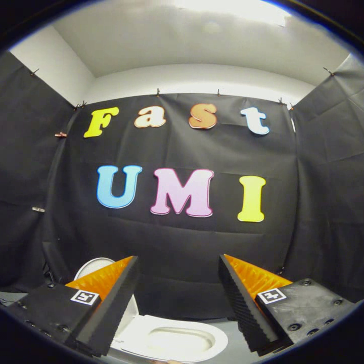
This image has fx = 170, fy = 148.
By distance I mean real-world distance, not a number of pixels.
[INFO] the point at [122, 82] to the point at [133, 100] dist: 0.824 m
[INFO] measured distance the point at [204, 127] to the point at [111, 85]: 1.656 m
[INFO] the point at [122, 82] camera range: 1.676 m
